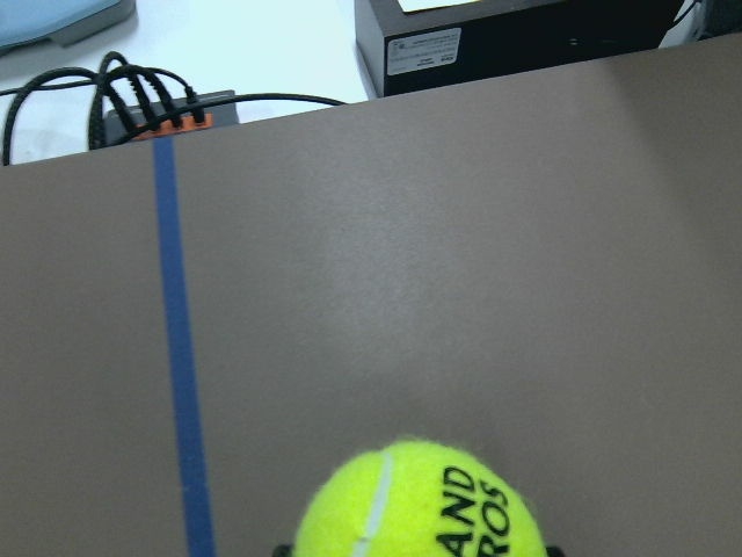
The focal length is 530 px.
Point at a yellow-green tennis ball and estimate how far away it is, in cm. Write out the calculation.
Location: (413, 498)
Endpoints: (313, 498), (521, 498)
Size in pixels = 521 - 313 = 208 px
True size ≈ 5.5 cm
Depth = focal length · true size / size in pixels = 530 · 5.5 / 208 = 14.0 cm
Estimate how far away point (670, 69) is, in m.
0.29
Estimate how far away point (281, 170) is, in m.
0.26
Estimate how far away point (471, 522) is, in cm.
12.6
